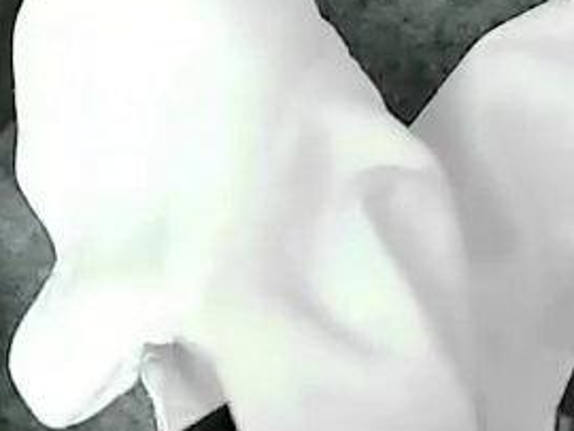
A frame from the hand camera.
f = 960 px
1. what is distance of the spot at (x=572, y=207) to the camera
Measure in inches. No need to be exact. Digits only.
9
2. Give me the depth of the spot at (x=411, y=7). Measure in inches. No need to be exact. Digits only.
10
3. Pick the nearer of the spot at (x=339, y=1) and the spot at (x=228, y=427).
spot at (x=228, y=427)
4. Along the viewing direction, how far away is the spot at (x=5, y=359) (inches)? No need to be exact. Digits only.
11
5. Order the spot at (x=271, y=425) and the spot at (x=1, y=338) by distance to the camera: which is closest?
spot at (x=271, y=425)
